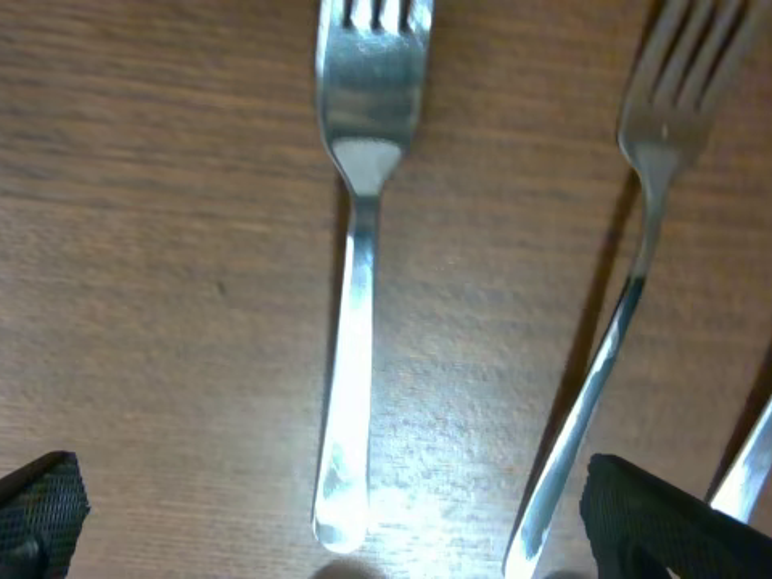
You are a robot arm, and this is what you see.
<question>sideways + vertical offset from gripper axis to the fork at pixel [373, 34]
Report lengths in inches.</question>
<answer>right 0.4 in; up 2.9 in</answer>
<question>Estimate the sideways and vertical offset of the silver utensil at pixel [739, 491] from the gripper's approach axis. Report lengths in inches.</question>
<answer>right 5.6 in; down 2.7 in</answer>
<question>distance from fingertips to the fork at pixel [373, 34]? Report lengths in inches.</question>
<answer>roughly 3.9 in</answer>
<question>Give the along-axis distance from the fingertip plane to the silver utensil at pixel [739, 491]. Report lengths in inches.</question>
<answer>roughly 2.5 in</answer>
